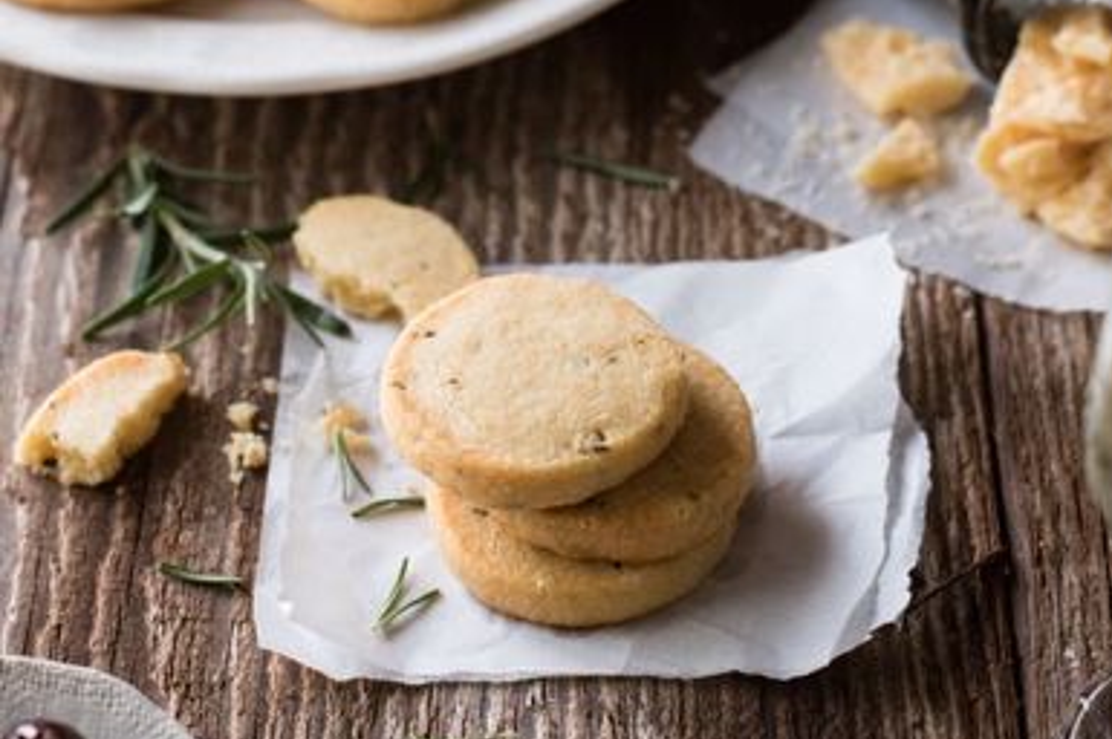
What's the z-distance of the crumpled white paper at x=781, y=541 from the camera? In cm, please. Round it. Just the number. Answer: 75
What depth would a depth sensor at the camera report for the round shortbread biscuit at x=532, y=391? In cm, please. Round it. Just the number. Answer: 73
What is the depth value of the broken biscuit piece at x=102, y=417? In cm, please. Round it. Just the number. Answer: 77
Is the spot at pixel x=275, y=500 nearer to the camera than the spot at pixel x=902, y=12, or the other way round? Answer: spot at pixel x=275, y=500
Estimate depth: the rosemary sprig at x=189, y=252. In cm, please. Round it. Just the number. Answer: 81
